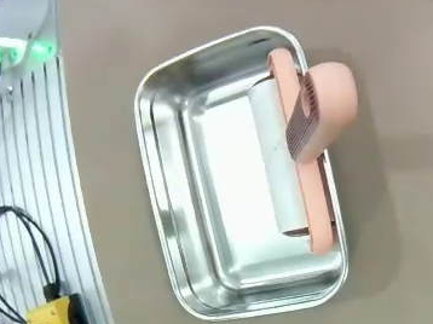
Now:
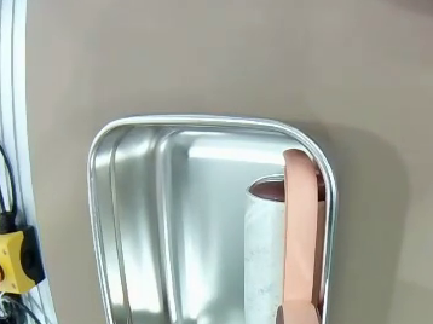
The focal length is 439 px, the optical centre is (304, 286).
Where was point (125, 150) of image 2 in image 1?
[160, 104]
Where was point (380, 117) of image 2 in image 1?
[326, 37]
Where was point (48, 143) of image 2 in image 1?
[94, 150]
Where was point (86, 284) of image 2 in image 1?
[135, 259]
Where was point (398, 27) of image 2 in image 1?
out of view
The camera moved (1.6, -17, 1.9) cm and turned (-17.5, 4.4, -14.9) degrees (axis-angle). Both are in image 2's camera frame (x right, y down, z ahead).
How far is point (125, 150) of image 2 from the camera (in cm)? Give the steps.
Match in image 1: (160, 104)
Lens distortion: too large to triangulate
Estimated depth ≈ 21.1 cm
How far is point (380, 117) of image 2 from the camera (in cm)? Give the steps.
Match in image 1: (326, 37)
Lens distortion: too large to triangulate
Estimated depth ≈ 20.4 cm
